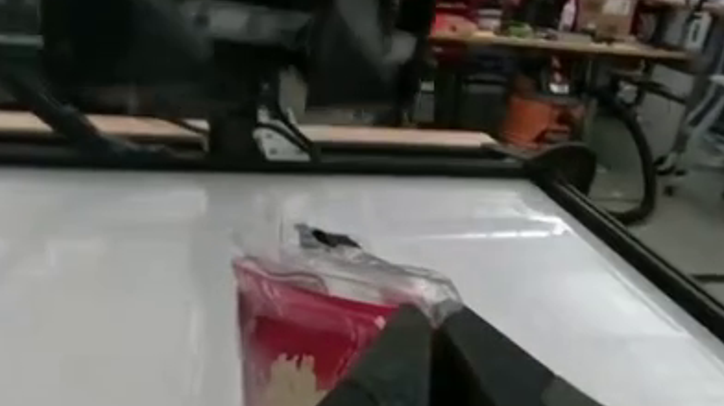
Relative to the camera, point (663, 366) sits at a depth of forty-two centimetres.
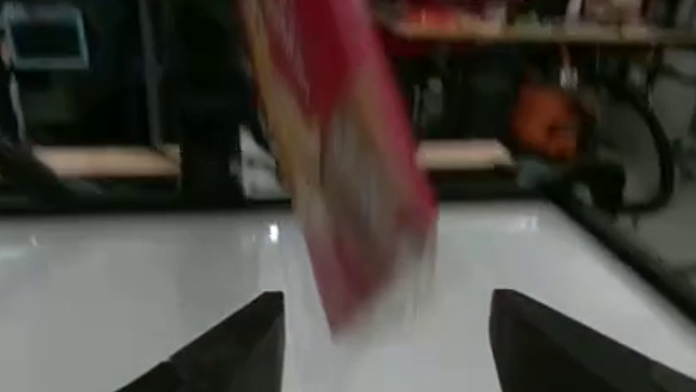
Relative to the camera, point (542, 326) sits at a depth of nine centimetres.
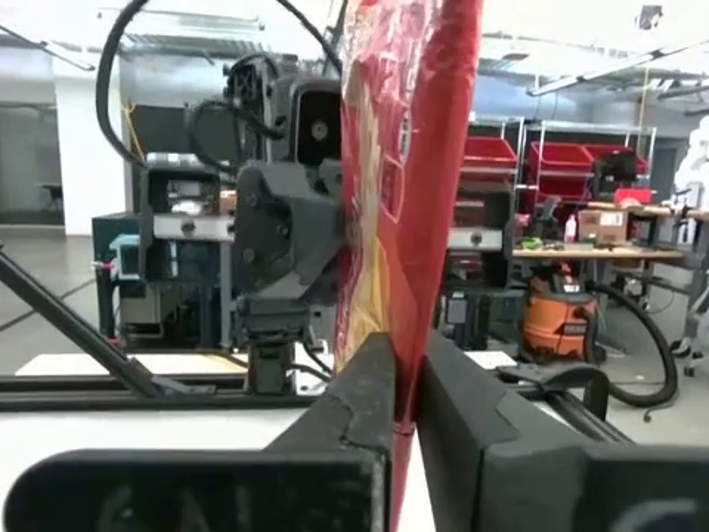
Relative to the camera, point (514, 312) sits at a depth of two hundred ninety-three centimetres.
